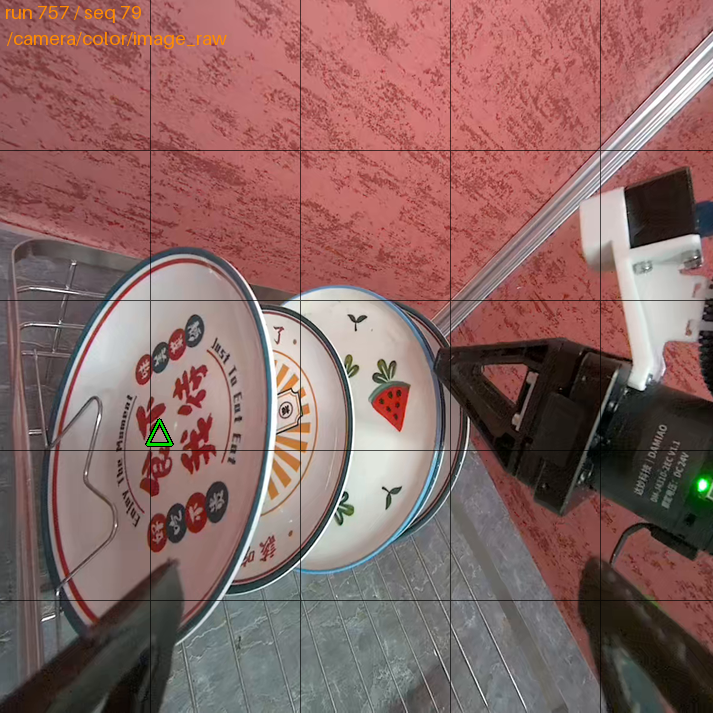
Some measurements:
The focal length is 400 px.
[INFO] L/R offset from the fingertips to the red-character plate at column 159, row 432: Left: 12.8 centimetres
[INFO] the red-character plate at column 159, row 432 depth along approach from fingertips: 13.2 centimetres
